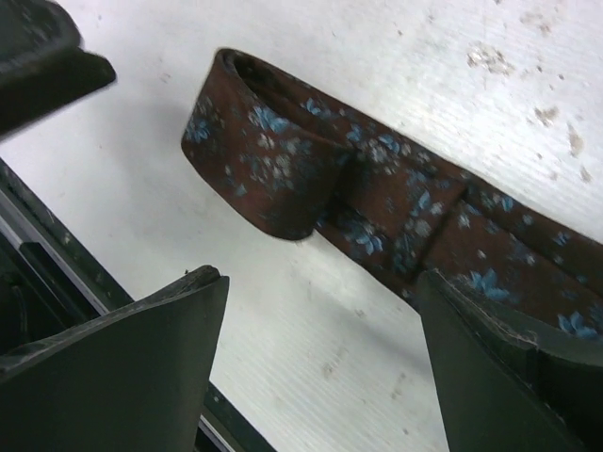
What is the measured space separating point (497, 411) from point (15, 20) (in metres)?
0.154

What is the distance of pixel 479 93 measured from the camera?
0.177 meters

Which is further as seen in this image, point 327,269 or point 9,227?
point 9,227

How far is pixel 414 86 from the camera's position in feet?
0.627

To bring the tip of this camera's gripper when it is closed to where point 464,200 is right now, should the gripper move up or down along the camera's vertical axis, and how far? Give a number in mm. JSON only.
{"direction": "up", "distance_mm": 29}

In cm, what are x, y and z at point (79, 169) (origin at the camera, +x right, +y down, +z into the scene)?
(-16.5, -4.3, 31.6)

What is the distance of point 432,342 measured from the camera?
0.429ft

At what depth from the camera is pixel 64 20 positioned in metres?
0.119

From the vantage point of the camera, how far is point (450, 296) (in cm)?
11.2

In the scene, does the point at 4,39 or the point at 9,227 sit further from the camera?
the point at 9,227

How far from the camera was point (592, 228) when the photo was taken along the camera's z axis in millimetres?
154

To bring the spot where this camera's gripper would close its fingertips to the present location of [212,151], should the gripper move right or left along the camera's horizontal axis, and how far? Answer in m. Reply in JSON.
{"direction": "left", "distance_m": 0.047}

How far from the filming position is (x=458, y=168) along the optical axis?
0.174 metres

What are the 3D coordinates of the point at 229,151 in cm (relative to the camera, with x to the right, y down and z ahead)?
(-3.1, -3.2, 18.0)

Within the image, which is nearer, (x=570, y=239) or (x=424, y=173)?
(x=570, y=239)

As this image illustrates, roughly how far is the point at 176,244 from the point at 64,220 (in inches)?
4.69

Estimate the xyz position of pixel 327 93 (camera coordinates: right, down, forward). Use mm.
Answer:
(14, -69, 214)

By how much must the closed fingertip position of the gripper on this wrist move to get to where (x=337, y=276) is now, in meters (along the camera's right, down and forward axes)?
(0.012, 0.008, 0.060)

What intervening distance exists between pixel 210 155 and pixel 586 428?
0.552ft

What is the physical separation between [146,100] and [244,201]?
153 millimetres

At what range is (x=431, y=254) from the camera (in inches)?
6.75

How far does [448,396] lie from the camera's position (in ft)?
0.374

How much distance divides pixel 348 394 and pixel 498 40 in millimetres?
181

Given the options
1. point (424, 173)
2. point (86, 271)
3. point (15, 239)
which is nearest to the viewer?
point (424, 173)

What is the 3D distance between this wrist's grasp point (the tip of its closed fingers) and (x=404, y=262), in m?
0.047

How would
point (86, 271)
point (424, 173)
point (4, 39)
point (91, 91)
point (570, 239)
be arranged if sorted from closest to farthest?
point (4, 39) → point (570, 239) → point (424, 173) → point (91, 91) → point (86, 271)

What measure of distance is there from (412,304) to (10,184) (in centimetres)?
36.1
